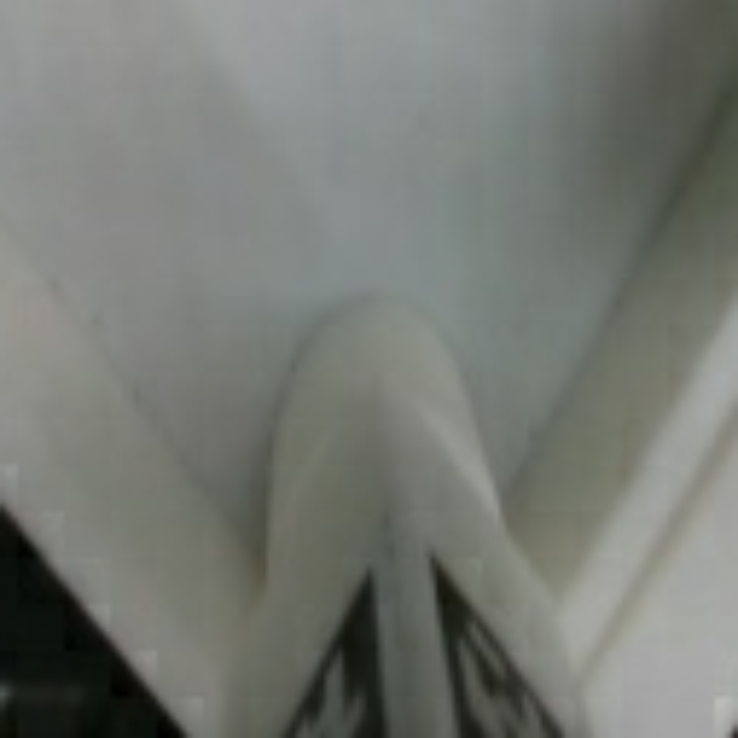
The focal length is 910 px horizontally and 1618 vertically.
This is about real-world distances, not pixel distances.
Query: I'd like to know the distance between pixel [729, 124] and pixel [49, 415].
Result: approx 11 centimeters
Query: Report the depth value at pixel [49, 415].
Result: Roughly 13 centimeters.
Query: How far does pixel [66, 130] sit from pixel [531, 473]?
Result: About 8 centimeters, straight-line.
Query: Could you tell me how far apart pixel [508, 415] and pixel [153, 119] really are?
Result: That's roughly 6 centimeters.
